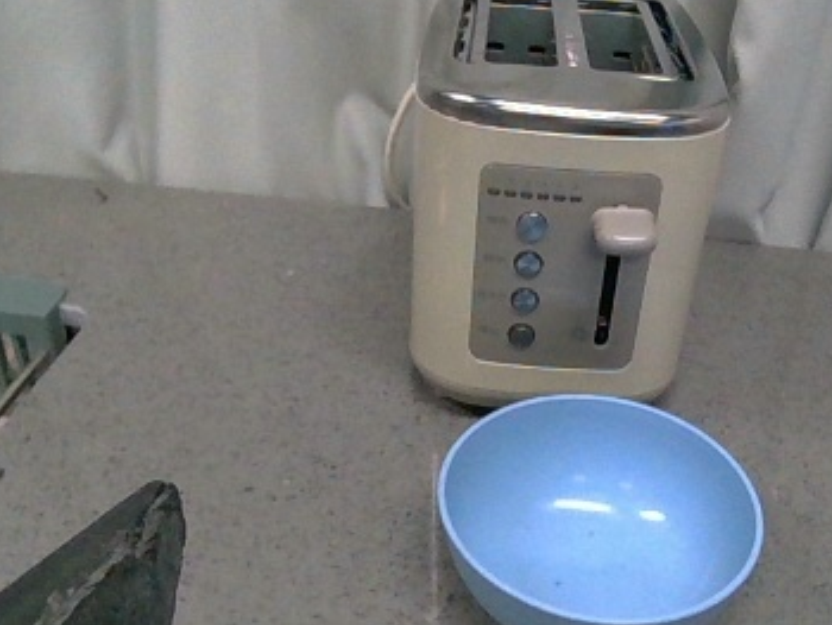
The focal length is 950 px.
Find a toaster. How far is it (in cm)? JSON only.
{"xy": [571, 103], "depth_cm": 42.5}
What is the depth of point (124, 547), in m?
0.08
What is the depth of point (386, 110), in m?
0.71
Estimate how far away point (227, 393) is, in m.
0.53
